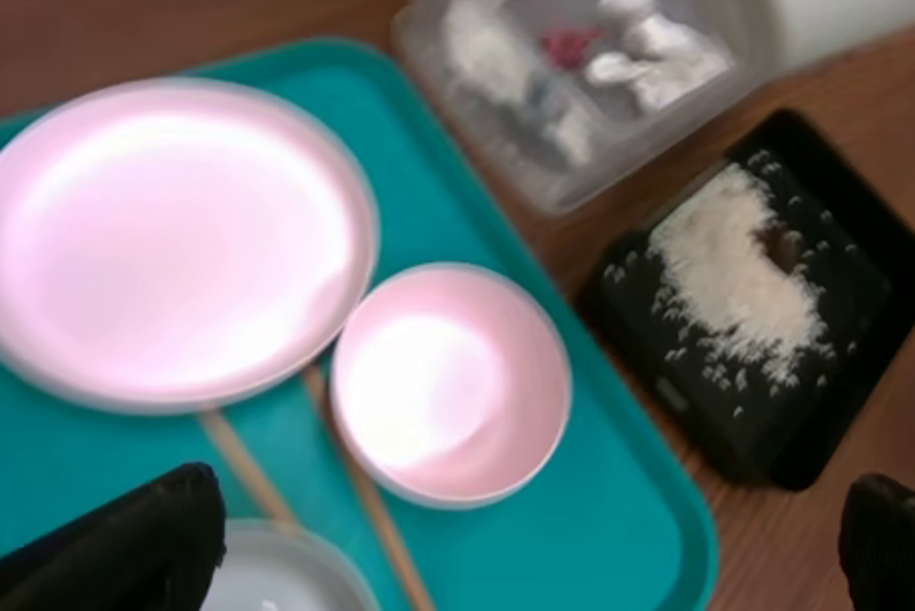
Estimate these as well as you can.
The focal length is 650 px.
How far is the bowl at pixel (x=285, y=586) in front of your fingers, counting only the gripper's forward direction? Measure in mm. Answer in JSON.
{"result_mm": 114}

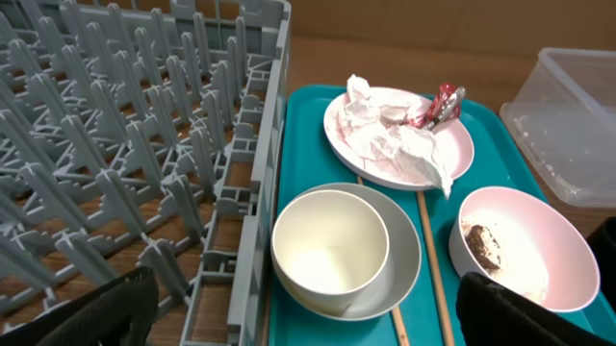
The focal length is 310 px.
How far is the small white cup at pixel (x=327, y=239) in front of your fingers, counting only the gripper's forward direction? Measure in mm. Answer in JSON.
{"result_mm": 106}

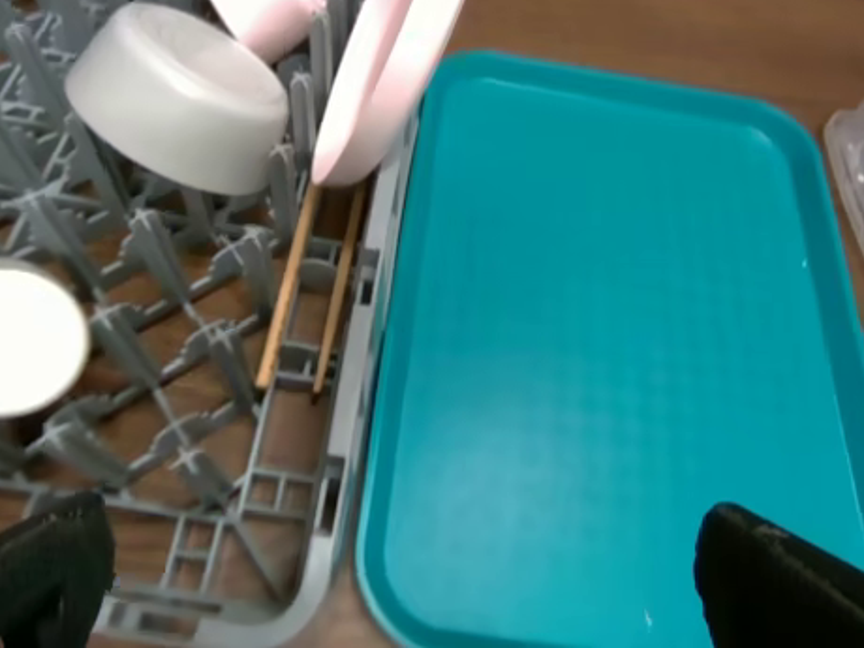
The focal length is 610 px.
How far is the chopsticks at pixel (x=288, y=292) in front of your fingers, counting only the gripper's forward direction? Measure in mm. Answer in JSON.
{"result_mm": 238}

